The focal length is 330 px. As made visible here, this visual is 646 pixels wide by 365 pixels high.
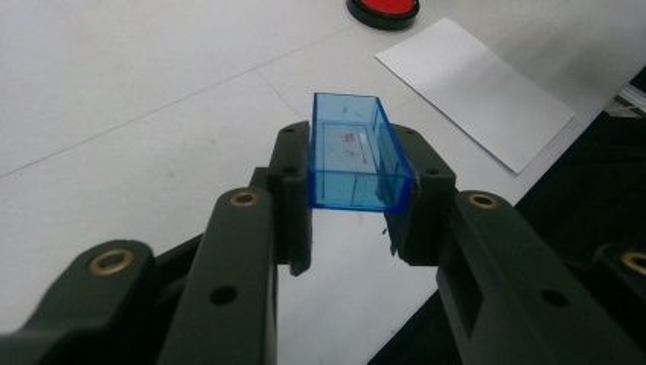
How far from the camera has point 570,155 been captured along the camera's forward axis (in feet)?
0.901

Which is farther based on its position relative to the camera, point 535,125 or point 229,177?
point 535,125

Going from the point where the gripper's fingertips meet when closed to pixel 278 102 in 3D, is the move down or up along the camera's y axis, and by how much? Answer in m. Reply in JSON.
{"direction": "up", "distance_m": 0.053}

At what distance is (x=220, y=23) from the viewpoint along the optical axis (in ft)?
0.889

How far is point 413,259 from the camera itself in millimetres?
94

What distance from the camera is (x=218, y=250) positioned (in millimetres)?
64

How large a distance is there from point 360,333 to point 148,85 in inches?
8.26

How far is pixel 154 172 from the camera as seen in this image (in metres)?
0.196

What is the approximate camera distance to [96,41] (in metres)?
0.240

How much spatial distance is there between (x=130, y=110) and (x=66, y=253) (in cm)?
9.7

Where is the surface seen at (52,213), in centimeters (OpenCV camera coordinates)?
(-14.4, 1.6, 17.5)

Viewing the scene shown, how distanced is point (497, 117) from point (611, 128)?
145mm

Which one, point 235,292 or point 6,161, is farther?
point 6,161

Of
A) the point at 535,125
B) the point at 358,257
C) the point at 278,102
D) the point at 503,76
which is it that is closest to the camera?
the point at 358,257

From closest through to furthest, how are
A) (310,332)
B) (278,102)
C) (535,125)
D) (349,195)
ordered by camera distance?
(349,195)
(310,332)
(278,102)
(535,125)

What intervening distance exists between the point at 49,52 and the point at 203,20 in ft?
0.359

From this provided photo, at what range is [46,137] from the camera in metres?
0.196

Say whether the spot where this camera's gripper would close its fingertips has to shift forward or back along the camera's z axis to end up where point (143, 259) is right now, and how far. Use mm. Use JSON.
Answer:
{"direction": "back", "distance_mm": 46}

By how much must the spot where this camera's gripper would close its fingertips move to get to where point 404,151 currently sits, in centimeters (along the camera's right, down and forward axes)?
(2.0, -0.5, -0.7)

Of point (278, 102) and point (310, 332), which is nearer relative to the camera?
point (310, 332)

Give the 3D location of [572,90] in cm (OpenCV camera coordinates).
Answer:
(22.8, -8.5, 30.0)

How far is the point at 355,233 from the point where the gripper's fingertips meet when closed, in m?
0.098

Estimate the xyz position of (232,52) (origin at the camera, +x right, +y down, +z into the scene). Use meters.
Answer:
(-0.071, -0.102, 0.257)

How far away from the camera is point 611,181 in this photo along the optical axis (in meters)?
0.264

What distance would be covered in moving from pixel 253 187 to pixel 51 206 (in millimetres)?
159

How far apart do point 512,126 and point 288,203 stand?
245 mm

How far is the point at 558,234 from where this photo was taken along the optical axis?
9.31 inches
